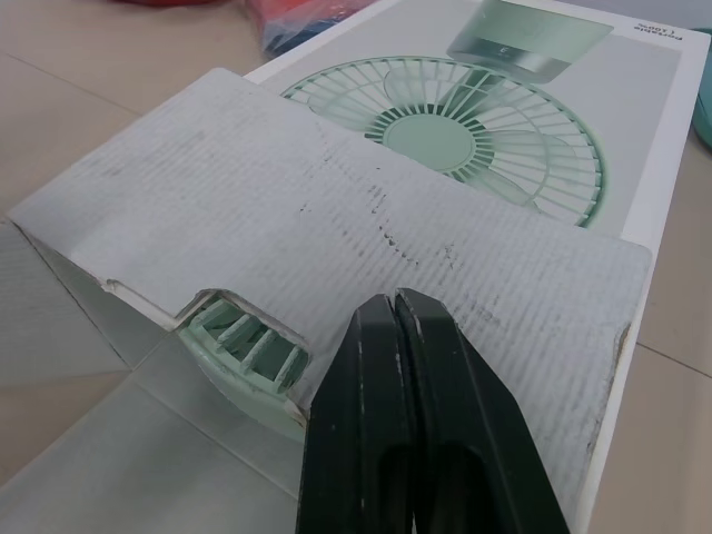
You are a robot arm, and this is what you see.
Range to the ribbed pale green plastic fan near column 239, row 340 (centimeters)? Roughly is fine. Tell me briefly.
=> Estimated at 11 centimetres.
Checking: how far is the surface at column 603, row 79 from my camera right now (centimeters)? Roughly is fine. Tell me briefly.
=> Close to 17 centimetres.
The surface at column 160, row 26 vs the surface at column 158, row 464: is the first one nearer the camera?
=> No
what depth is the surface at column 43, row 490 at
[centimeters] Roughly is fine. Tell me briefly.
=> Maybe 15 centimetres.
